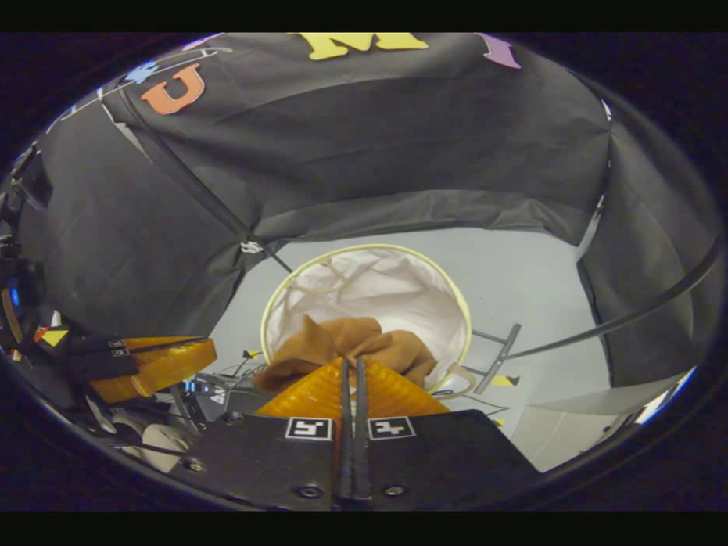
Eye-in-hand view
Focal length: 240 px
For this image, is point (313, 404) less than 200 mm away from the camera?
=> yes
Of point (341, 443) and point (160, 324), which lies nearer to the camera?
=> point (341, 443)
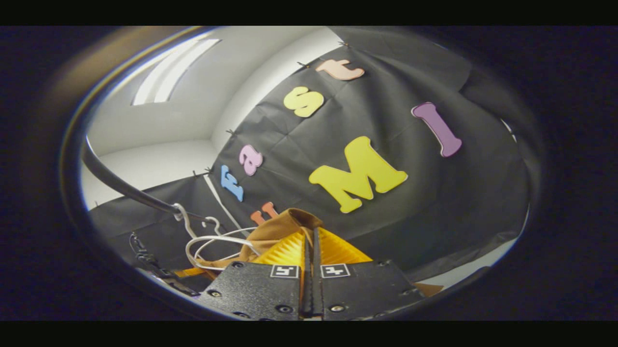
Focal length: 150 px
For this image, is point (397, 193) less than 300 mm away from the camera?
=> no
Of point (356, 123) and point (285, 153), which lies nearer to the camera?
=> point (356, 123)
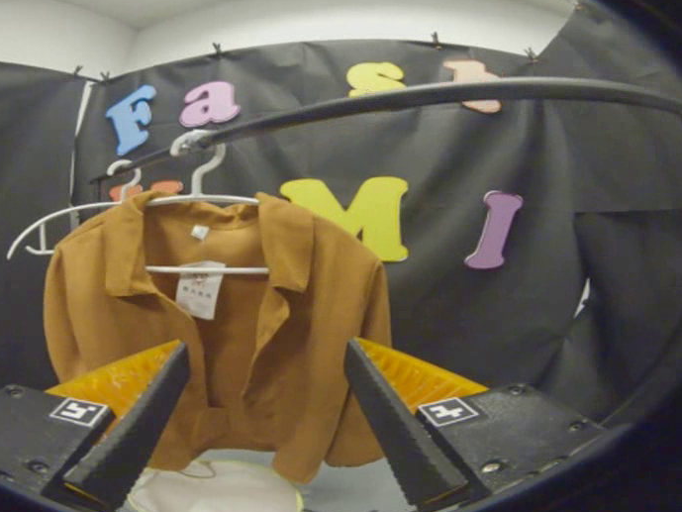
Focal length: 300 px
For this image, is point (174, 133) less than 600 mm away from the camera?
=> no
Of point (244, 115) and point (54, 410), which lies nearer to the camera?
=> point (54, 410)
